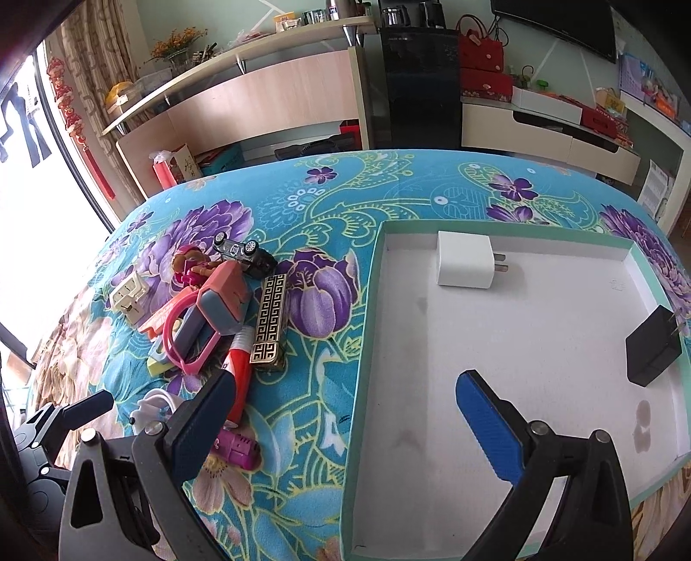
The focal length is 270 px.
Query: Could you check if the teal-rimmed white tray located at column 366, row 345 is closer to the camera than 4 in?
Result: No.
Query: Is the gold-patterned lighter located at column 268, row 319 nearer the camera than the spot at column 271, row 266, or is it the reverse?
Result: The gold-patterned lighter located at column 268, row 319.
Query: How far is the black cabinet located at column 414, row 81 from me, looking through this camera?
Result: 31.9 in.
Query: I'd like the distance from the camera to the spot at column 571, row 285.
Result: 6.6 in.
